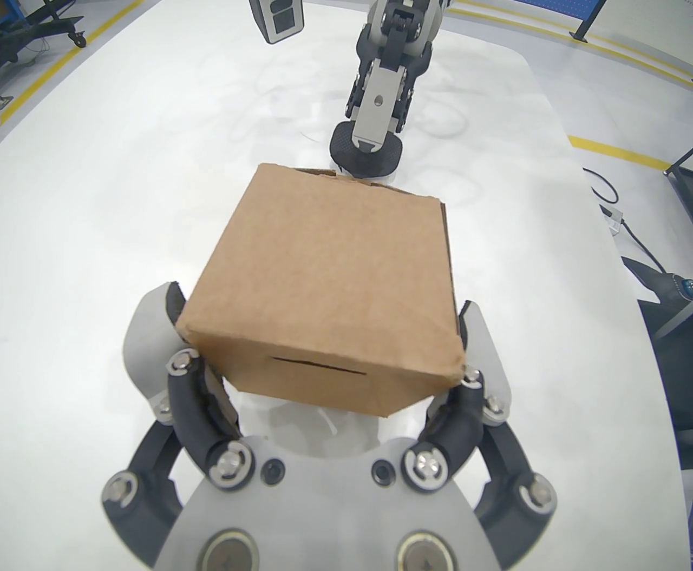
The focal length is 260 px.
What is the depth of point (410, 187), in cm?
22.5
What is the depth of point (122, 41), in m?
0.30
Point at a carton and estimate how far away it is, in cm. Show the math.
Pixel: (329, 280)
Opposite edges: (206, 266), (455, 313)
Span in the image = sqrt((455 - 206)**2 + (313 - 266)**2) = 253 px
True span ~ 8.3 cm
Depth = focal length * true span / span in the image = 260 * 8.3 / 253 = 8.5 cm
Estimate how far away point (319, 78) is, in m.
0.29
